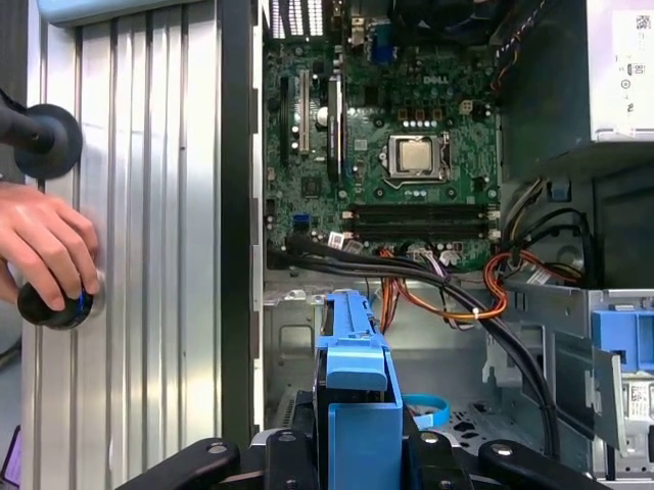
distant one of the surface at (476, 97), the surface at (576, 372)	the surface at (476, 97)
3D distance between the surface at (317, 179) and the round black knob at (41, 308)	29.9 centimetres
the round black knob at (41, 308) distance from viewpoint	38.7 centimetres
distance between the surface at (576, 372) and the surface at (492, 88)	29.4 centimetres
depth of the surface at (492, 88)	42.6 centimetres
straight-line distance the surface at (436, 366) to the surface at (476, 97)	29.1 centimetres
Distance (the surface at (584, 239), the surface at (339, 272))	27.0 centimetres
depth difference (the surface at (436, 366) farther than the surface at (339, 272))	8.1 centimetres
